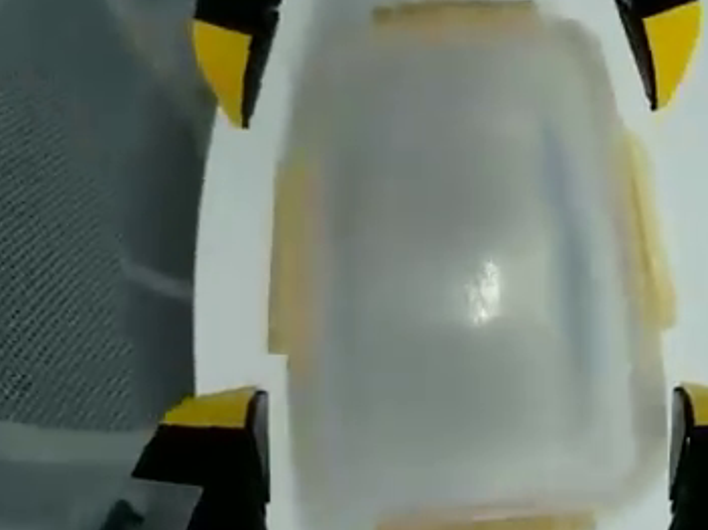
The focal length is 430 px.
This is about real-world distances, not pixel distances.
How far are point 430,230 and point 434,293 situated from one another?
29mm

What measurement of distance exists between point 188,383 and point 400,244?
14.4 centimetres

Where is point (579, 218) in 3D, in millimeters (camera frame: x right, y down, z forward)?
(105, -20, 179)

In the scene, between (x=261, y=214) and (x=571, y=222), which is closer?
(x=571, y=222)

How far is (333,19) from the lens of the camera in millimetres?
234

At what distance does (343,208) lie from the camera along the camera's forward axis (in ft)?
0.68

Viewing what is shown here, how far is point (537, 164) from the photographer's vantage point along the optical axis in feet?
0.62

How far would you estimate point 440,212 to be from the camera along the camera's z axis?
7.73 inches

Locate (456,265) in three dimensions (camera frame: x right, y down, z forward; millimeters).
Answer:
(46, 0, 190)

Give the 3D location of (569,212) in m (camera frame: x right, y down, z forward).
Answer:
(0.101, -0.023, 0.181)

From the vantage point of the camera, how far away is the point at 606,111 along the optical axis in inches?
7.25

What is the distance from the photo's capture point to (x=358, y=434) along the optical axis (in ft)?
0.62

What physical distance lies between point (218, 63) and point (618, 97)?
0.20 metres

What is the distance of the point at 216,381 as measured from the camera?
0.21 metres

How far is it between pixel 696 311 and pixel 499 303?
0.329ft

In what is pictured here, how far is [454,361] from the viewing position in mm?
182

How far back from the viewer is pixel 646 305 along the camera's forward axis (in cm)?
16.4

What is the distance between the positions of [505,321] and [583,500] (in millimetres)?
97

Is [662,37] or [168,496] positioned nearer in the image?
[168,496]

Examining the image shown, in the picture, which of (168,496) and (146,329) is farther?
(146,329)

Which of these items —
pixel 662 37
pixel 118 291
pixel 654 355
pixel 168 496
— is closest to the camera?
pixel 168 496

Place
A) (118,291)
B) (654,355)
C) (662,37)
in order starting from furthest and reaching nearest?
(118,291) → (654,355) → (662,37)

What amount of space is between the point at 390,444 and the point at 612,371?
0.346 ft
